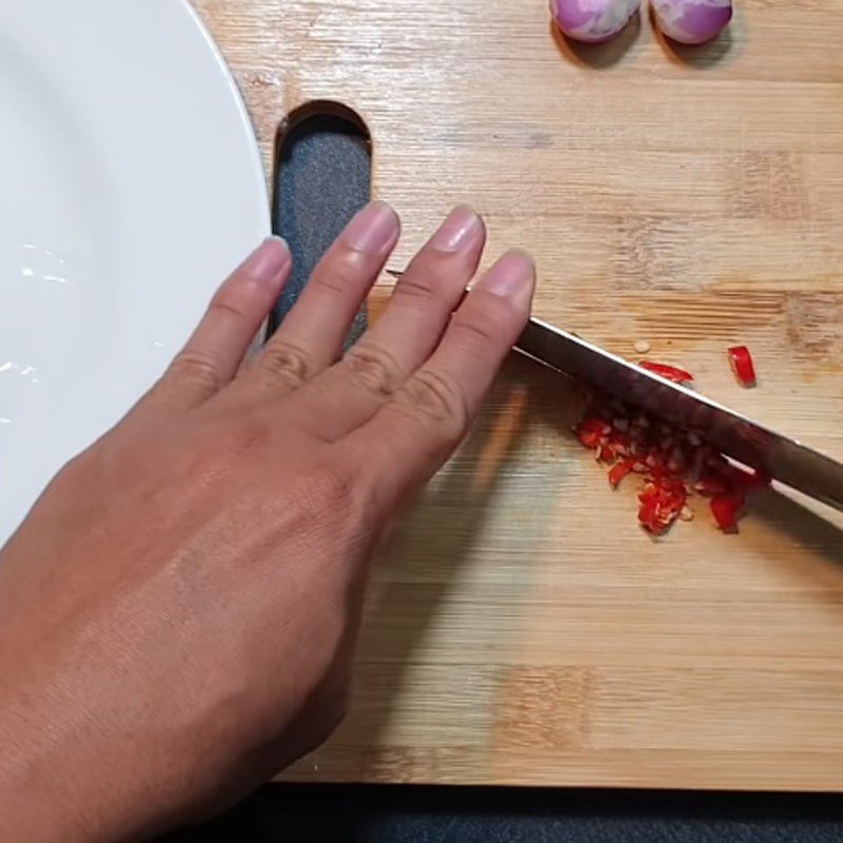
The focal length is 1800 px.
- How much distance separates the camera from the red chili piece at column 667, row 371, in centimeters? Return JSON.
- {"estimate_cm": 58.5}
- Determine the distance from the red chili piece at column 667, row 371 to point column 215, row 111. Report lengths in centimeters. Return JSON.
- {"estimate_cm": 16.9}
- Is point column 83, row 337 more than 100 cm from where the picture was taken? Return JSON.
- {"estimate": false}
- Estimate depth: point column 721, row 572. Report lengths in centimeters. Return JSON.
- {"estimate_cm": 57.5}
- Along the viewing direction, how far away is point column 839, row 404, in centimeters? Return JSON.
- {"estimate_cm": 58.9}
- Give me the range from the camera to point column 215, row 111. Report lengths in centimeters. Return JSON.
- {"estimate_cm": 58.3}
